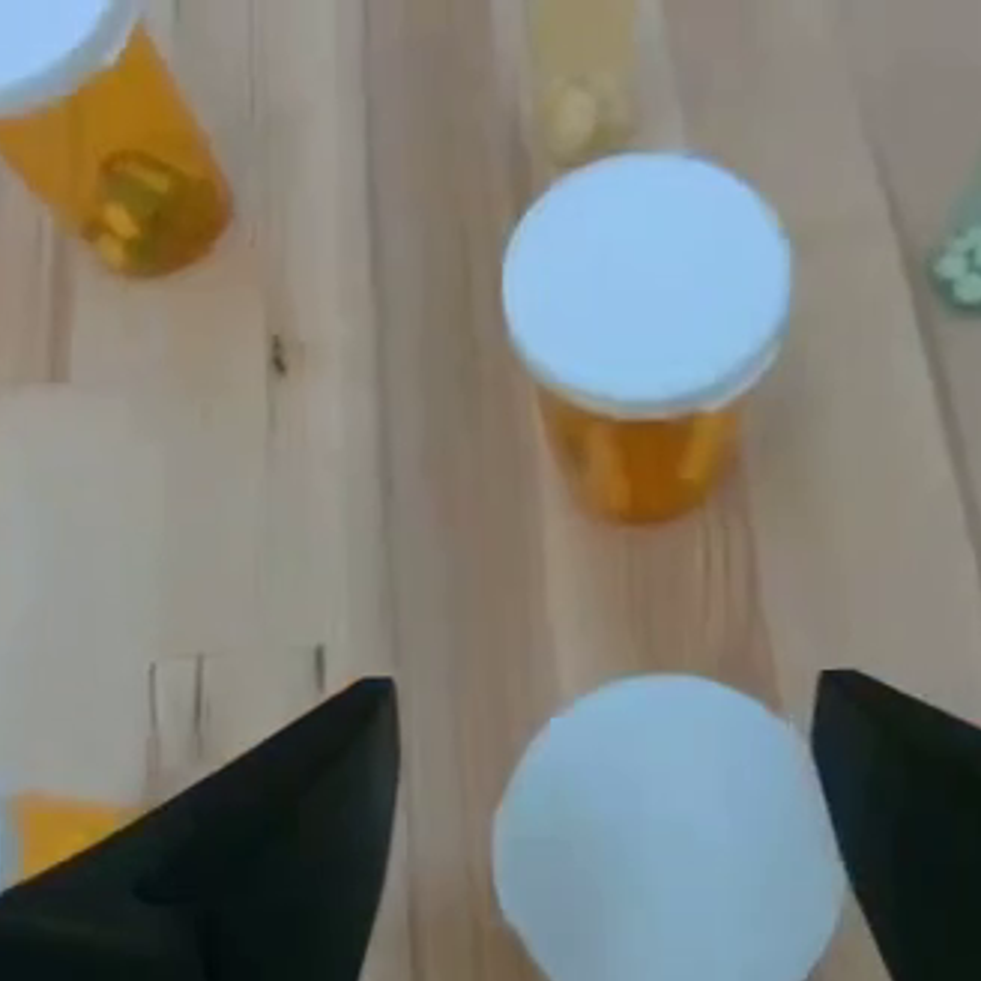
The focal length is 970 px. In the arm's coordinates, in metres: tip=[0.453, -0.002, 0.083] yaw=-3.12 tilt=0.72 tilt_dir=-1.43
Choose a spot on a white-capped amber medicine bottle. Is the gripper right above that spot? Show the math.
White-capped amber medicine bottle: pixel (653, 258)
Going straight down, the gripper lands at: (605, 753)
Offset right in the picture ≈ 0.011 m
Offset up in the picture ≈ 0.079 m
Picture right, in the arm's axes = (cos(yaw), sin(yaw)) = (cos(-3.12), sin(-3.12)) = (-1.000, -0.022)
Picture up, in the arm's axes = (-sin(yaw), cos(yaw)) = (0.022, -1.000)
Move = offset right × picture right + offset up × picture up = 0.011 × (-1.000, -0.022) + 0.079 × (0.022, -1.000) = (-0.009, -0.079) m
Goal = tip + move = (0.453, -0.002) + (-0.009, -0.079) = (0.444, -0.081) m
Length of the move = √((-0.009)² + (-0.079)²) = 0.080 m
Lined up (within 0.02 m)? 0.080 ≥ 0.02, so no
